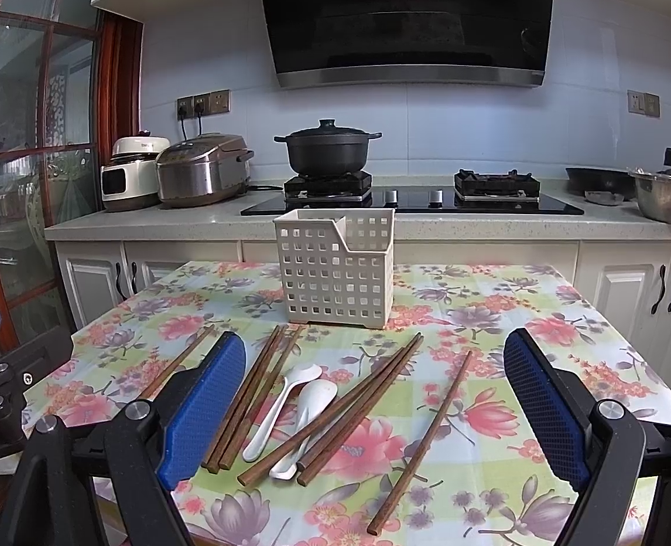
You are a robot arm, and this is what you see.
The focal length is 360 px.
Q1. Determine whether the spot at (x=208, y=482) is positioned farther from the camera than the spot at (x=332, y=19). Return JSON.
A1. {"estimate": false}

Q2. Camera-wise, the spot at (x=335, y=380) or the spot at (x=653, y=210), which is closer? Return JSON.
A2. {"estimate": "spot at (x=335, y=380)"}

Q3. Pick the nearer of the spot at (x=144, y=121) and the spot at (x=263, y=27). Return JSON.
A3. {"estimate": "spot at (x=263, y=27)"}

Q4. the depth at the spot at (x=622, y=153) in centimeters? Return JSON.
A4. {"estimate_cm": 100.8}

